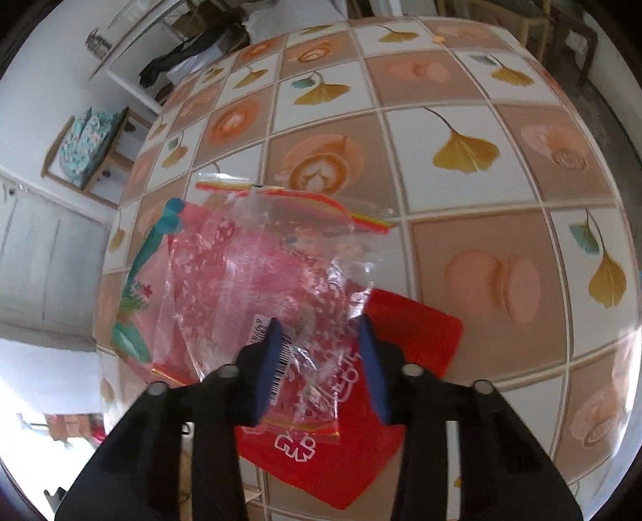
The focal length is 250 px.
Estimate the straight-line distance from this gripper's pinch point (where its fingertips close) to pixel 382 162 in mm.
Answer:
115

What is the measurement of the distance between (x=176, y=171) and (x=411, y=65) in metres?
0.276

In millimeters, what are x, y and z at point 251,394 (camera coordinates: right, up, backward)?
(-21, -42, -70)

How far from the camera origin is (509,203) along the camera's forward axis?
0.114 metres

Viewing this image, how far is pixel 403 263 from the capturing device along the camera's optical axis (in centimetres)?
13.0

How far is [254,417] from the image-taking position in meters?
0.063

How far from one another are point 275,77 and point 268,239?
0.779 feet

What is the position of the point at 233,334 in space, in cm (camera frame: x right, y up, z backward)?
(-4.3, -3.6, -11.8)

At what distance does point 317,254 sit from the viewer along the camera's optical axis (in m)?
0.113

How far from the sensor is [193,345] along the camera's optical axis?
12.5 centimetres

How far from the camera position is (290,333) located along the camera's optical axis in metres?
0.109

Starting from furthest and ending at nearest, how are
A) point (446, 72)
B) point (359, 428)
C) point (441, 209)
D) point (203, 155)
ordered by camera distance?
point (203, 155), point (446, 72), point (441, 209), point (359, 428)

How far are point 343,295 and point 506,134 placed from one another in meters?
0.168

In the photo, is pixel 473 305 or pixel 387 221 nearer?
pixel 473 305

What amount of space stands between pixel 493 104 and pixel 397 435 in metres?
0.244

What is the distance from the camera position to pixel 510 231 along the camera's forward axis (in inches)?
4.37

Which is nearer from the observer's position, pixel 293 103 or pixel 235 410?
pixel 235 410

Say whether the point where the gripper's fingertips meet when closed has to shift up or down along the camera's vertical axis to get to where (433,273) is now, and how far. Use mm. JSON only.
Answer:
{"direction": "up", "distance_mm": 32}

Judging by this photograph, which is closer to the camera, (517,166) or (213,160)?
(517,166)

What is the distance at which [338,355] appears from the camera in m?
0.108

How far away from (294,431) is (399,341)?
0.230ft

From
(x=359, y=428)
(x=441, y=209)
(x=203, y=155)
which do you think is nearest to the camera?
(x=359, y=428)

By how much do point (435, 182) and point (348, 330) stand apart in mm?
103

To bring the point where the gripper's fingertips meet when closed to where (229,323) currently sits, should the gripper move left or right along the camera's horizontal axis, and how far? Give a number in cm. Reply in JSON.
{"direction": "left", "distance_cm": 4.7}

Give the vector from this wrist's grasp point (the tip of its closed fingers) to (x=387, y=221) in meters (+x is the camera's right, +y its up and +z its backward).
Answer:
(0.040, 0.062, -0.010)

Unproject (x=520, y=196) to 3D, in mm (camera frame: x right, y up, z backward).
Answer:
(127, 43, -112)

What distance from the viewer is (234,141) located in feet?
0.695
